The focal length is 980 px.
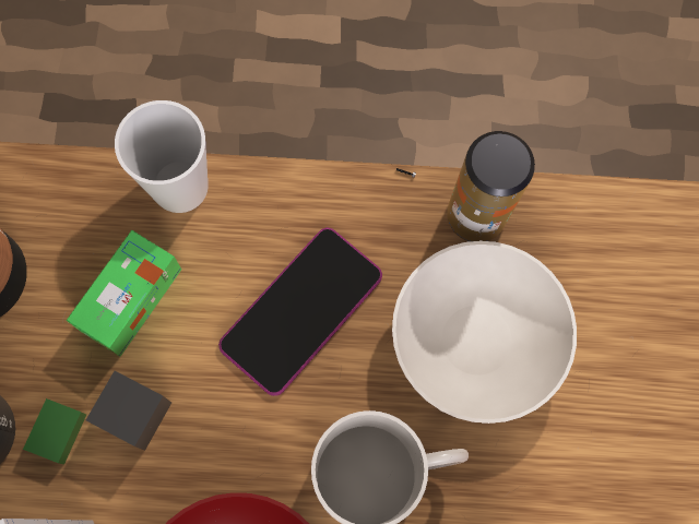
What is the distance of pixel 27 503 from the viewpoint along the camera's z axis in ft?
2.626

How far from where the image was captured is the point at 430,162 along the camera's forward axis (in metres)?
1.549

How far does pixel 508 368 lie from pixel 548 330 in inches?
1.85

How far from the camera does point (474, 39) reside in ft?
5.268

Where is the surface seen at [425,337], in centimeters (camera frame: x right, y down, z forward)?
(6.5, 6.5, 83.3)

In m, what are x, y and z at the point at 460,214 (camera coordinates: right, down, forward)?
(0.092, -0.040, 0.816)

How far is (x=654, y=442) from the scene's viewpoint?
821mm

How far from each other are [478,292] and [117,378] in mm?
311

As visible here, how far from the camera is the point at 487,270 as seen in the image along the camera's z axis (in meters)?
0.837

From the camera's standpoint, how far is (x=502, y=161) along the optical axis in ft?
2.432

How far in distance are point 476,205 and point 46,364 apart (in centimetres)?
38.4

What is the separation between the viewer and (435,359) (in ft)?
2.726

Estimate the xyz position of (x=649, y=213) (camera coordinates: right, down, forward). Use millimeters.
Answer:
(268, -43, 874)

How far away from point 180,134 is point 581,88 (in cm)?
93.6

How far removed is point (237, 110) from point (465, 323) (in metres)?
0.831

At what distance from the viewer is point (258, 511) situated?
0.774 m

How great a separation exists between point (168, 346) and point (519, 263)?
30.5cm

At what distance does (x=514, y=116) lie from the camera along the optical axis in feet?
5.157
